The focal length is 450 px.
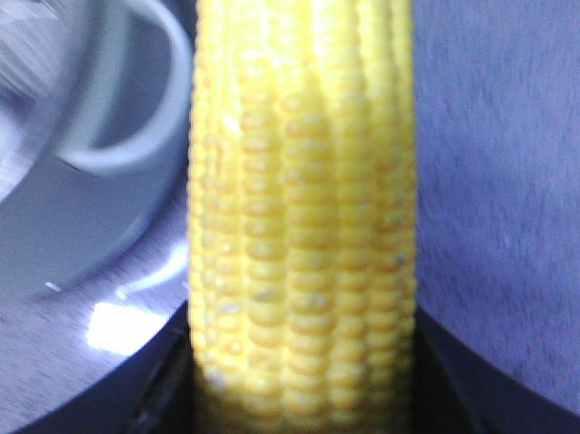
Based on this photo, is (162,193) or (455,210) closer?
(162,193)

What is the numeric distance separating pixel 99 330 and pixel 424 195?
22.2cm

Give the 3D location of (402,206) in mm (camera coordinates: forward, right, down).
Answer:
(78, 19, -2)

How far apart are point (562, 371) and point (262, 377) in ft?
0.85

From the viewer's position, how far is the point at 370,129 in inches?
2.90

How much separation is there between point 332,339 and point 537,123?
10.61 inches

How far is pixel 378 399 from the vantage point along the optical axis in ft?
0.25

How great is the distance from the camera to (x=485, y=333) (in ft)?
0.89

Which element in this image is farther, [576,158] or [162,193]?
[576,158]

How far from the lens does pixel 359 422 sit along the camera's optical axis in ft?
0.25

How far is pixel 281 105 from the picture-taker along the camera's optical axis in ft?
0.24

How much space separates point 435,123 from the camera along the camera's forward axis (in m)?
0.29

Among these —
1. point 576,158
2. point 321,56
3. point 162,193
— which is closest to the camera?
point 321,56

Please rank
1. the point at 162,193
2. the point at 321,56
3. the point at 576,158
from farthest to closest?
the point at 576,158, the point at 162,193, the point at 321,56

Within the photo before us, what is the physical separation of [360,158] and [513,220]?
24.1cm

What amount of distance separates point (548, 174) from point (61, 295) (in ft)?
1.04

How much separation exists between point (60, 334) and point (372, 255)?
275 millimetres

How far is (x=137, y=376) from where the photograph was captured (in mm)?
73

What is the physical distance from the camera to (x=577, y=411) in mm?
263

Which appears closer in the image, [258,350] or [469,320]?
[258,350]

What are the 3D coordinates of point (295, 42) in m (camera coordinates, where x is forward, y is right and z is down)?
(0.072, 0.001, -0.028)

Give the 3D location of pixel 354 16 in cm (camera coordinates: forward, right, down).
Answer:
(7.3, 1.1, -3.3)

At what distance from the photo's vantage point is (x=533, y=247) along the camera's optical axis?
27.6 cm
